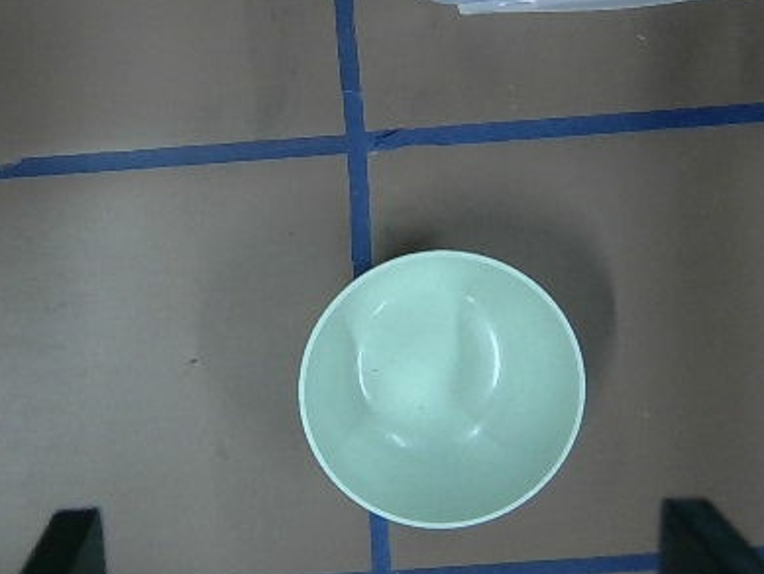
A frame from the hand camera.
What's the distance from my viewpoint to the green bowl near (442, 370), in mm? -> 479 millimeters
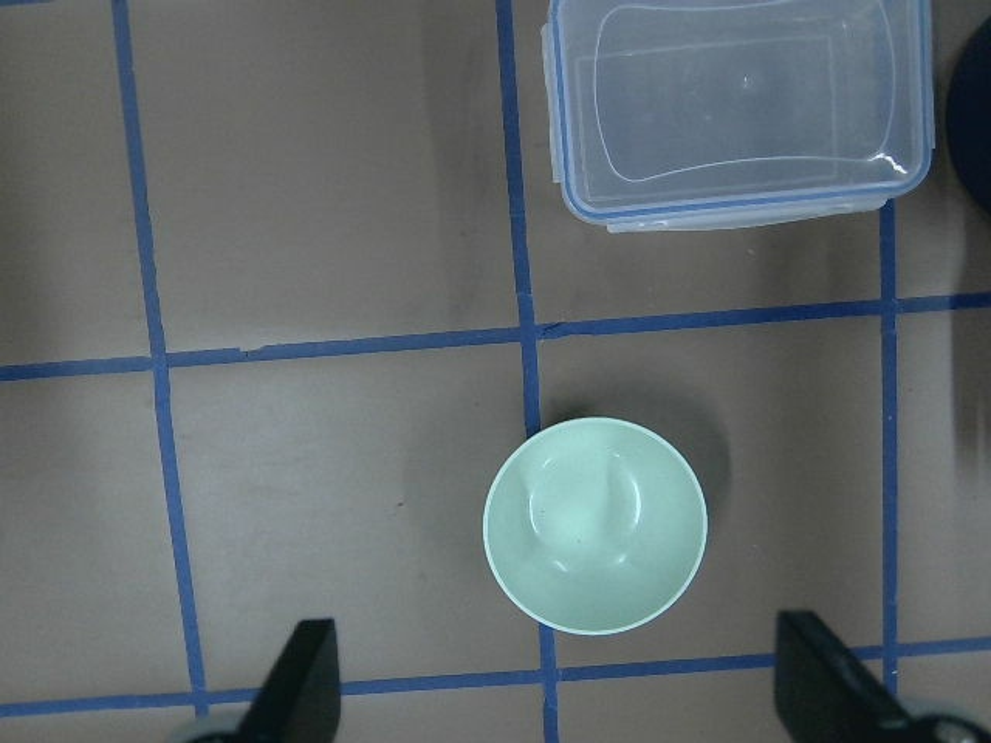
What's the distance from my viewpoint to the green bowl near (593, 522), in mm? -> 481 millimeters
